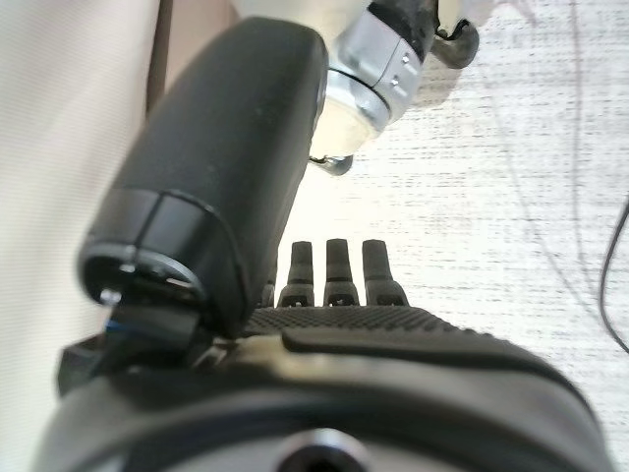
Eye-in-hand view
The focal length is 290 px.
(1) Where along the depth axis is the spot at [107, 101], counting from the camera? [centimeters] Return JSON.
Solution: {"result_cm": 33.6}
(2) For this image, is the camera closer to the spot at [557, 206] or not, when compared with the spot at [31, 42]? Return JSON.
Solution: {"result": false}
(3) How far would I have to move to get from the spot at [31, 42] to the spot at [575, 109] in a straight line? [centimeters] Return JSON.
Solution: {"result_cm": 74.3}
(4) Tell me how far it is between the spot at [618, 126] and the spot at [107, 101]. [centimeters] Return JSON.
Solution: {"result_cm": 75.2}
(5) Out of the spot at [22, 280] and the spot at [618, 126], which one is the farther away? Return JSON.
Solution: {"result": "spot at [618, 126]"}
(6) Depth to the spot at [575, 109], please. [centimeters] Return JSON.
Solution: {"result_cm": 48.1}
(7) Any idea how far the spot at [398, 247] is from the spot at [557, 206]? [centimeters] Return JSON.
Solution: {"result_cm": 26.3}
